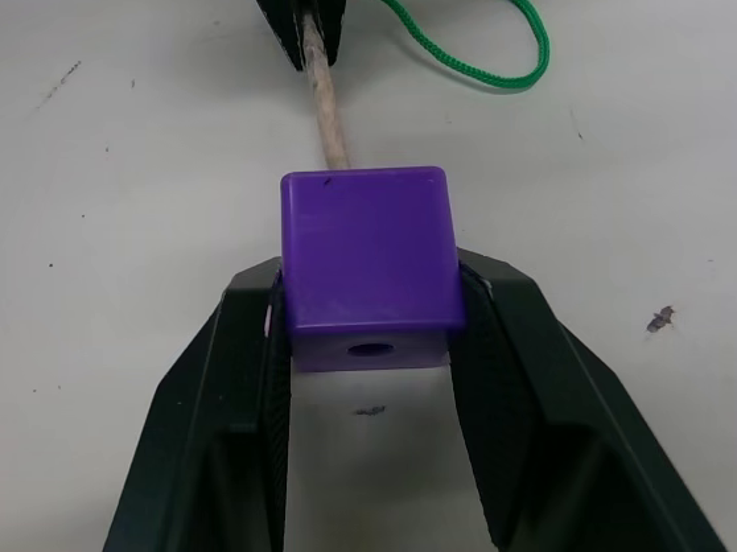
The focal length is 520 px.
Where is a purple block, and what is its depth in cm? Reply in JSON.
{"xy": [367, 264], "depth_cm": 8.1}
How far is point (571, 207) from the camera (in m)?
0.113
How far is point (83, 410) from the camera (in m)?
0.098
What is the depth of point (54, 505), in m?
0.091
